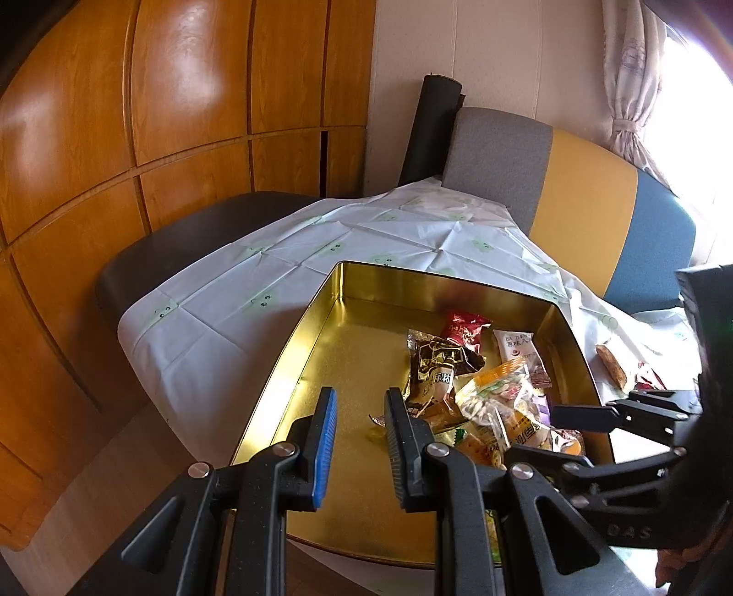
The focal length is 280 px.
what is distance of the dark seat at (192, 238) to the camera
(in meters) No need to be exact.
roughly 0.48 m
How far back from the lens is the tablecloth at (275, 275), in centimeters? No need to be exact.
roughly 38 cm
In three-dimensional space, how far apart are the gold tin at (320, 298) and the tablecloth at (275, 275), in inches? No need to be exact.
roughly 5 in
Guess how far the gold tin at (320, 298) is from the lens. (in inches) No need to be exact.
roughly 11 in
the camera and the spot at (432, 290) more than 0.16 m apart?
yes
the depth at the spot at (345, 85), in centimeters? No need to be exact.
roughly 91 cm
